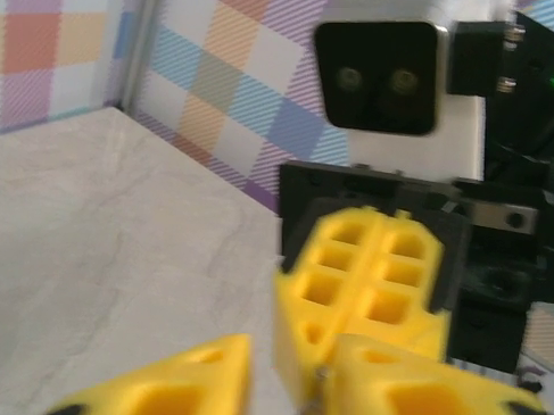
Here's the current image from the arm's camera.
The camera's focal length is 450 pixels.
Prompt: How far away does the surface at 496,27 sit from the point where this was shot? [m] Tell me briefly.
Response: Depth: 0.124 meters.

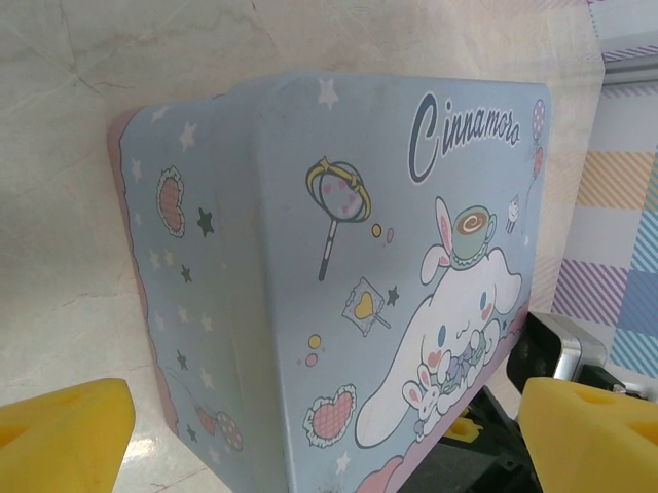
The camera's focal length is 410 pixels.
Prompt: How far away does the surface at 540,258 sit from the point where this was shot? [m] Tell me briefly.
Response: Depth: 0.494 meters.

